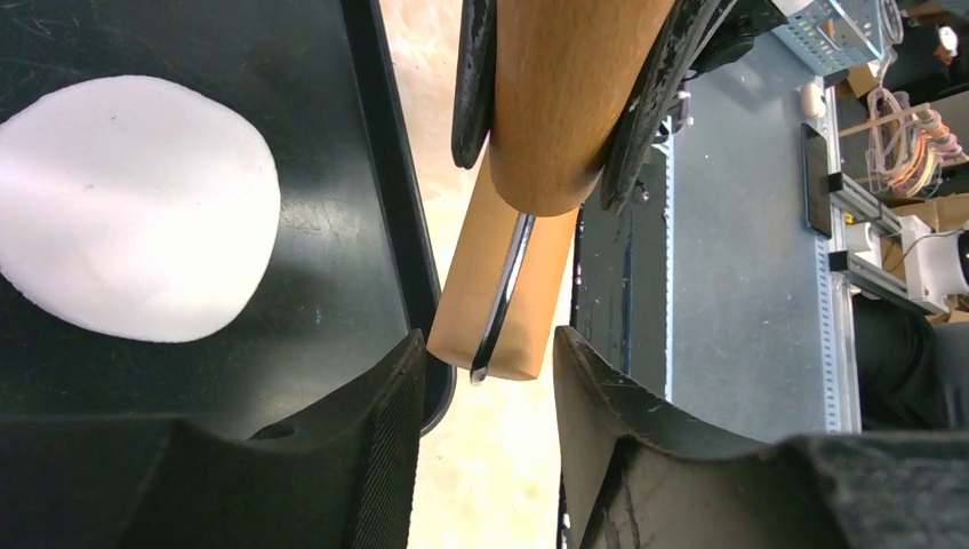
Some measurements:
<question>Suppose we store range-from-camera for the soft white dough and the rolling pin. Which gets the maximum of the two ranges, the soft white dough or the rolling pin?</question>
<answer>The soft white dough.</answer>
<question>If this photo were rotated 90 degrees clockwise, would the rolling pin be below or above the soft white dough?</question>
<answer>Below.</answer>
<question>If this photo were flipped top-to-bottom, which side of the soft white dough would the rolling pin be on: right or left?</question>
<answer>Right.</answer>
<question>Suppose a radar at the camera lens pinged once. Would the echo off the rolling pin arrive after the echo off the soft white dough?</question>
<answer>No.</answer>
